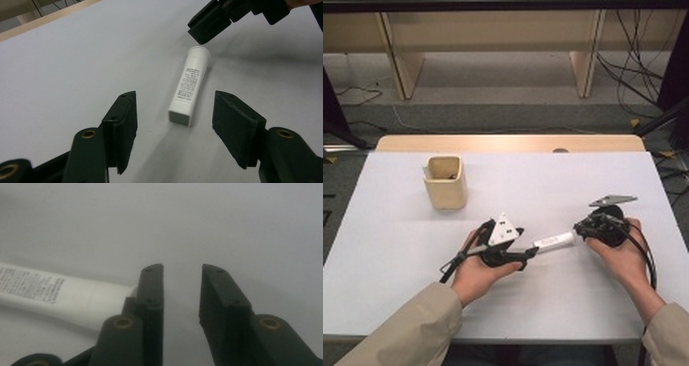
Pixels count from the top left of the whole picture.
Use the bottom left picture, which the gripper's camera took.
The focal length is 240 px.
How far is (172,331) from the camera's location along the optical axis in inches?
5.01

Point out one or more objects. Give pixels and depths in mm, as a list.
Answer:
- tube (46,293): 120 mm

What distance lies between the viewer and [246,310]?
0.234 ft

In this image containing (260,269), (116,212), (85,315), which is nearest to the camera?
(85,315)

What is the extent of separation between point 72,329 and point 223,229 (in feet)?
0.348

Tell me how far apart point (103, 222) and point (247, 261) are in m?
0.094

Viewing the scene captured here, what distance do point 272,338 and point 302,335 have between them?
0.243ft

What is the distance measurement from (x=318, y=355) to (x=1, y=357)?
0.159 metres

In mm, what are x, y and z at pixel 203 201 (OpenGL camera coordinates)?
(28, 49, -163)

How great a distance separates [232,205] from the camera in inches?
6.30

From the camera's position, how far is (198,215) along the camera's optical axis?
159 millimetres

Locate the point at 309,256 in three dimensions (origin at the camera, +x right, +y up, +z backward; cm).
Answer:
(8.6, 1.0, -14.1)

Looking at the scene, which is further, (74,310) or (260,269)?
(260,269)

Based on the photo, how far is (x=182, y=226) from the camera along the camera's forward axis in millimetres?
155

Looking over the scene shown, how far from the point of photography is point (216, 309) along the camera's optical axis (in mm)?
78

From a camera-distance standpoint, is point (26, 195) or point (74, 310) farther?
point (26, 195)

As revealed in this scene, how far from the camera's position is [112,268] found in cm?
14.5

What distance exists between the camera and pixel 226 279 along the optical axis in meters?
0.087
